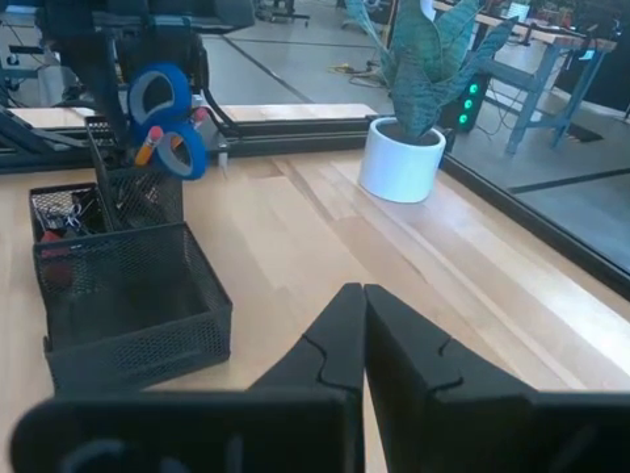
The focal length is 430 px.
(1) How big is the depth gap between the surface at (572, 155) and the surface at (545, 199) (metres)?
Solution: Roughly 0.757 m
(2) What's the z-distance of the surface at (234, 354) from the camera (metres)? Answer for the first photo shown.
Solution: Roughly 0.305 m
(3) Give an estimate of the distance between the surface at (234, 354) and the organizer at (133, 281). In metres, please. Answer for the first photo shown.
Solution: Roughly 0.105 m
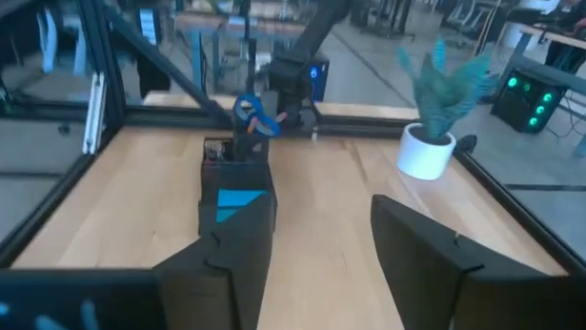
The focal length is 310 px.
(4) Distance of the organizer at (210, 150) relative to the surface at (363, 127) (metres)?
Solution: Roughly 0.365 m
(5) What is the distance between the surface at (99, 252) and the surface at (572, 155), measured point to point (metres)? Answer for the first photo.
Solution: Roughly 3.934 m
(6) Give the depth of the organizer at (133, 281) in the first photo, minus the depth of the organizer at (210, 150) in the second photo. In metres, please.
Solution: -0.198 m
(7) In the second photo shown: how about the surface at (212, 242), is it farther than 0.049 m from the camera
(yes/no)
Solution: Yes
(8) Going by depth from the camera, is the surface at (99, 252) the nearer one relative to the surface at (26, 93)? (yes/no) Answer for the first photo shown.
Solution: Yes
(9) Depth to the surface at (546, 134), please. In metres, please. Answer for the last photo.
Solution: Roughly 3.035 m
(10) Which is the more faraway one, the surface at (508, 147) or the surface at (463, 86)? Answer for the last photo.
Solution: The surface at (508, 147)
